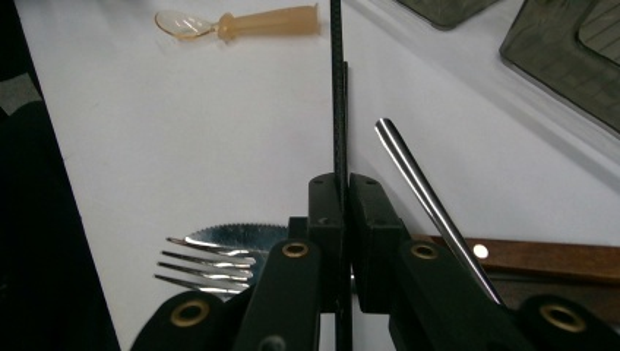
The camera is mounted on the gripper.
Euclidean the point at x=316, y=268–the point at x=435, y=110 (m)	0.161
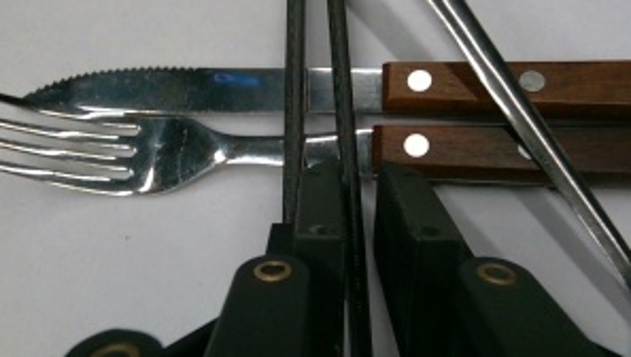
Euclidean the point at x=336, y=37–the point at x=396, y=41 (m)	0.025
